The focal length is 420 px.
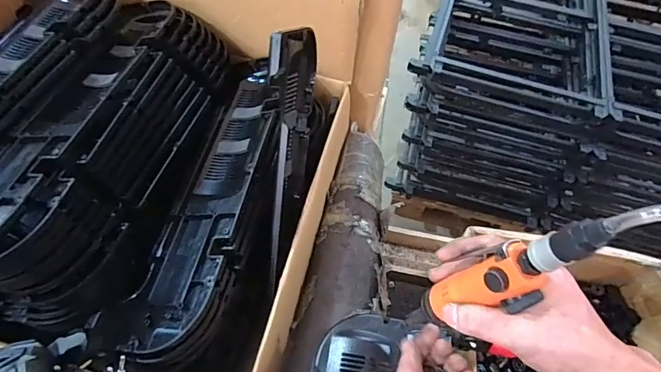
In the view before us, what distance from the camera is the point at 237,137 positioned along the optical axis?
2.068ft

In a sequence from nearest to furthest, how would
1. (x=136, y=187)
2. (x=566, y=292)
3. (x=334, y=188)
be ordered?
(x=566, y=292), (x=136, y=187), (x=334, y=188)

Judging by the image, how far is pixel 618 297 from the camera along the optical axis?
0.762 m

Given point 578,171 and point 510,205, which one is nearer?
point 578,171

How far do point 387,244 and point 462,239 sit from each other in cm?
54.5

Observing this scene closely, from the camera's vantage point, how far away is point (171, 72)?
59.7 centimetres

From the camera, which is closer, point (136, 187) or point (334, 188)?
point (136, 187)

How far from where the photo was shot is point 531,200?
1485 mm

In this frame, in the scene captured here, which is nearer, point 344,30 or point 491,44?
point 344,30

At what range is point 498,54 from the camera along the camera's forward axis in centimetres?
201.1

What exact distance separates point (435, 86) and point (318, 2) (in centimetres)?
71.3

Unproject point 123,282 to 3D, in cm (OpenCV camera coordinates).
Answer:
(-26.2, 12.2, 52.7)

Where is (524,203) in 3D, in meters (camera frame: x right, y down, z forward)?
(0.699, 0.063, 1.499)

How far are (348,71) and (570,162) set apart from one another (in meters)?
0.983

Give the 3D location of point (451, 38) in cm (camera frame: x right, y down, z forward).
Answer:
(46.9, -57.2, 161.5)

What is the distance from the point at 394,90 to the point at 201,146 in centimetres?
156.1

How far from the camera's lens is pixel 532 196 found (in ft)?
4.857

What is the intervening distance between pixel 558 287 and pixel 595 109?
1.041 m

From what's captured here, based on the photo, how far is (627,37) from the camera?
1.764m

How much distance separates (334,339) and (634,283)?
1.922ft

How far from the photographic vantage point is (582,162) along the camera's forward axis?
1296mm

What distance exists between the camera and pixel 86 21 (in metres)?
0.579

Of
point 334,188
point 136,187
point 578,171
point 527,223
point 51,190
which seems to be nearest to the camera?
point 51,190
